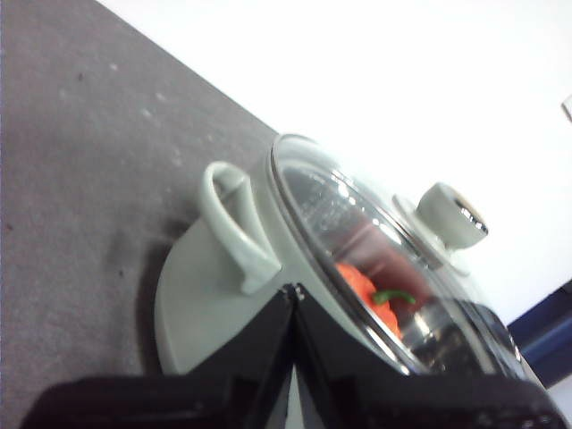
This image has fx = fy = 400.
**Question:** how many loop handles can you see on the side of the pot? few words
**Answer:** One handle

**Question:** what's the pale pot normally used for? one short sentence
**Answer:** It is used for cooking food.

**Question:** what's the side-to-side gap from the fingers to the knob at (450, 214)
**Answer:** 10.0 cm to the right

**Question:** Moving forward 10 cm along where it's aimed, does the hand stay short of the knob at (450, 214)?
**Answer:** yes

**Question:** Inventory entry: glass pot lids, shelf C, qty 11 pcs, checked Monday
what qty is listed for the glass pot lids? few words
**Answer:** 11 pcs

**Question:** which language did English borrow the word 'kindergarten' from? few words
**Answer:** From German

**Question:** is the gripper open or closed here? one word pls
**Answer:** Closed

